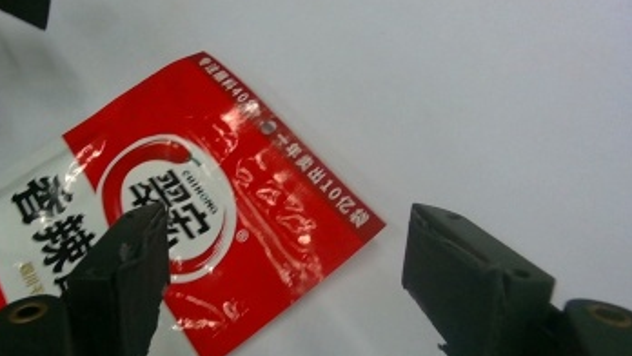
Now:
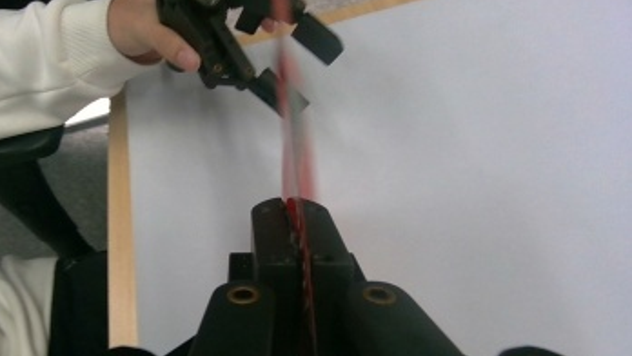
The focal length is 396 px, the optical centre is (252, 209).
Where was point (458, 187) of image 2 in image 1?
[309, 103]
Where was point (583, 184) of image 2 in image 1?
[453, 54]
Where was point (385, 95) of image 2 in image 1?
[186, 19]
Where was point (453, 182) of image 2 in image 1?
[300, 99]
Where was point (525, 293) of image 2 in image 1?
hidden
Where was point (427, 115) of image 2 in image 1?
[245, 27]
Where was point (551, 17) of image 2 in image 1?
out of view
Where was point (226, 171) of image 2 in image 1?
out of view
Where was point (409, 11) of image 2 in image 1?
out of view
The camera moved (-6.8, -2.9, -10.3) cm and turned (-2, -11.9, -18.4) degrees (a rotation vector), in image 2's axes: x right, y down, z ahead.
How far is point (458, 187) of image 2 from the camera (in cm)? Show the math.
Match in image 1: (309, 103)
Lens distortion: small
Without the rotation = (309, 103) rotated by (2, 11.9, 18.4) degrees = (432, 120)
Shift in y = 120 - 187 = -67 px
Pixels from centre = 120 - 209 = -89 px
Depth = (focal length * move down - pixels from centre * move ahead) / shift = (396 * (-2.9) - (-89) * (-10.3)) / (-67) = (-1148.4 - 916.7) / (-67) = -2065.1 / (-67) = 30.8 cm
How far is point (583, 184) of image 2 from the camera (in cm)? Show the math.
Match in image 1: (453, 54)
Lens distortion: small
Without the rotation = (453, 54) rotated by (2, 11.9, 18.4) degrees = (624, 111)
Shift in y = 111 - 184 = -73 px
Pixels from centre = 111 - 209 = -98 px
Depth = (focal length * move down - pixels from centre * move ahead) / shift = (396 * (-2.9) - (-98) * (-10.3)) / (-73) = (-1148.4 - 1009.4) / (-73) = -2157.8 / (-73) = 29.6 cm
